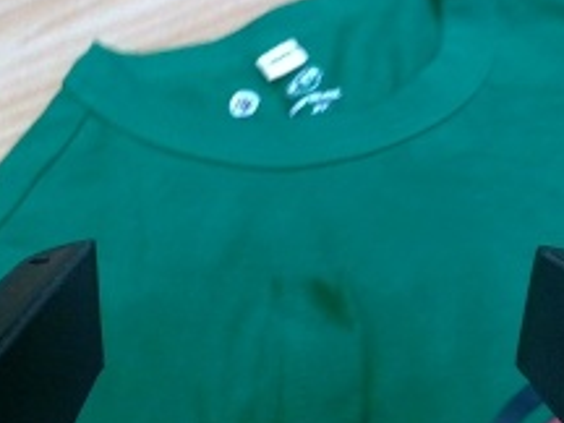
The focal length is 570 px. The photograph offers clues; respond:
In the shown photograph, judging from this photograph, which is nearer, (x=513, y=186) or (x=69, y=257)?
(x=69, y=257)

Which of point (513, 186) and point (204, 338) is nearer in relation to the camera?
point (204, 338)

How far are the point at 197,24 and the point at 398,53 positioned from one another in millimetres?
76

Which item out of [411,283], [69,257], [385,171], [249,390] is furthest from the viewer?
[385,171]

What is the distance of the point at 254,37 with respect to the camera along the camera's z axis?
20.7 cm

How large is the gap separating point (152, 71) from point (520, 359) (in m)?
0.150

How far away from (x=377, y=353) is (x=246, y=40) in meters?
0.122

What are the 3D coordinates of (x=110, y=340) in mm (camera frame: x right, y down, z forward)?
(-43, 32, 139)

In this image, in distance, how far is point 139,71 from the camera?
196mm

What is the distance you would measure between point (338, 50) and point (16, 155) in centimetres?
11.4

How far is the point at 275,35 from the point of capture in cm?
20.7

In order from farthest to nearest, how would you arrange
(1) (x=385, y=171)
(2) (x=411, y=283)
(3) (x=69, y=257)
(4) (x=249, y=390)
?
(1) (x=385, y=171), (2) (x=411, y=283), (4) (x=249, y=390), (3) (x=69, y=257)

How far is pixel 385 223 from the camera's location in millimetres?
165

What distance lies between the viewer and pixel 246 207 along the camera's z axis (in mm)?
166

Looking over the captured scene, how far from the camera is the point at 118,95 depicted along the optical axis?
0.611 feet

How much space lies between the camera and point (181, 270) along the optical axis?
0.504 ft

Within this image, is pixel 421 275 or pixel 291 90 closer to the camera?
pixel 421 275

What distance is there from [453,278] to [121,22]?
0.153 meters

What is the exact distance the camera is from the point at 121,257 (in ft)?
0.509

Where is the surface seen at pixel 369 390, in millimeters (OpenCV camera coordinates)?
(21, 43, 137)

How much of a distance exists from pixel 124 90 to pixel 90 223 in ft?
0.167

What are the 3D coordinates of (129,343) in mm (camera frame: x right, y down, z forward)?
(-38, 33, 139)

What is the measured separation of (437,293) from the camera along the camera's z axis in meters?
0.153
